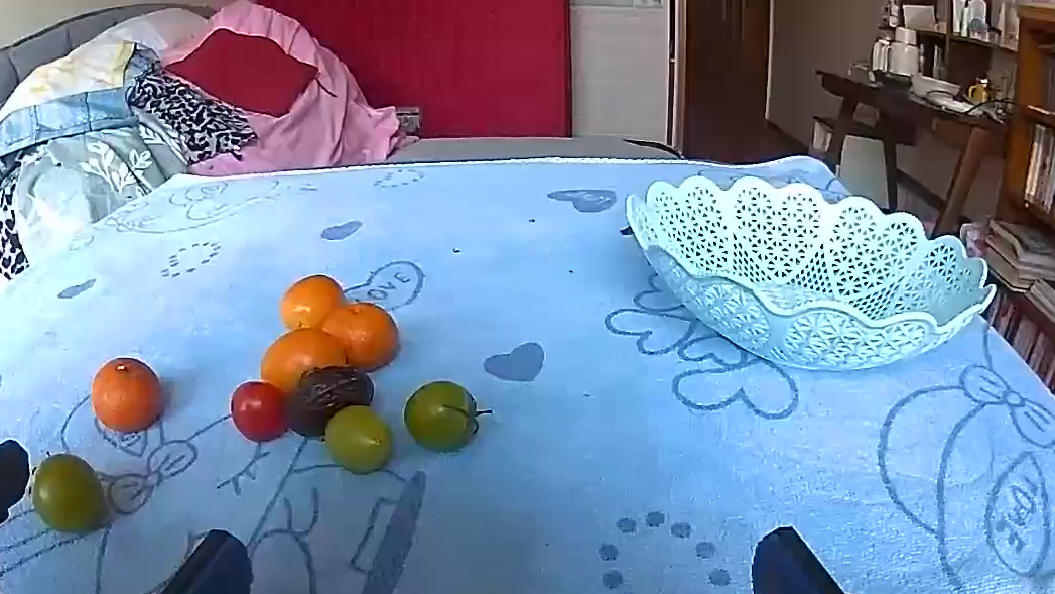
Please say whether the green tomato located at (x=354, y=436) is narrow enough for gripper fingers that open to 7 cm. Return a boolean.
True
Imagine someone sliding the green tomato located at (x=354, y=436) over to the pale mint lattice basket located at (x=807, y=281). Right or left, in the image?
Right
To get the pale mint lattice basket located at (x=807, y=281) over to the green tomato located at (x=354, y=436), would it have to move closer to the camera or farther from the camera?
Closer
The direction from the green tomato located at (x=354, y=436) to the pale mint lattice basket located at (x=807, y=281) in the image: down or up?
Up
